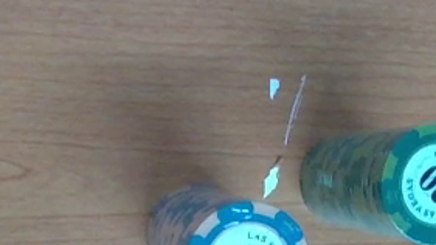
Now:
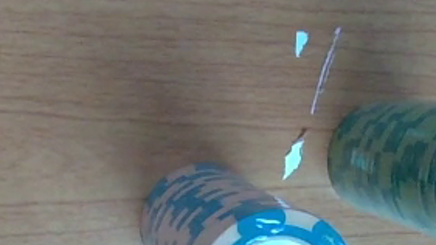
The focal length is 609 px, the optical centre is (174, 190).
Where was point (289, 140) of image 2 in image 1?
[267, 165]
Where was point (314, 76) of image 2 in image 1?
[285, 114]
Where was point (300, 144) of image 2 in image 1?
[276, 169]
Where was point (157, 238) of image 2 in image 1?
[159, 237]
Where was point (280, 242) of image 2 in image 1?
[250, 226]
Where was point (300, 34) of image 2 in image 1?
[273, 81]
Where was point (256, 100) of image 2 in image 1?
[239, 133]
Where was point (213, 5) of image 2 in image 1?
[202, 59]
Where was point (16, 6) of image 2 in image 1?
[49, 62]
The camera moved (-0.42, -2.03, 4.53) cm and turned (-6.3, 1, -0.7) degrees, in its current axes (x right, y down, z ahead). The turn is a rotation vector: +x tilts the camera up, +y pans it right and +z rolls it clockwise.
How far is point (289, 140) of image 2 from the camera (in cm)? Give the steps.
In image 1: (267, 165)
Lens distortion: small
Without the rotation = (267, 165) rotated by (6.3, -1, 0.7) degrees = (258, 99)
Parallax in y = 99 - 140 = -41 px
Pixels from centre = 99 - 190 = -91 px
Depth = (focal length * move down - pixels from centre * move ahead) / parallax = (609 * (-2.03) - (-91) * 4.53) / (-41) = (-1236.27 - (-412.23)) / (-41) = -824.04 / (-41) = 20.1 cm
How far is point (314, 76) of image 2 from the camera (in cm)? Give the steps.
In image 1: (285, 114)
Lens distortion: small
Without the rotation = (285, 114) rotated by (6.3, -1, 0.7) degrees = (277, 46)
Parallax in x = 277 - 314 = -37 px
Pixels from centre = 277 - 174 = 103 px
Depth = (focal length * move right - pixels from centre * move ahead) / parallax = (609 * (-0.42) - 103 * 4.53) / (-37) = (-255.78 - 466.59) / (-37) = -722.37 / (-37) = 19.5 cm
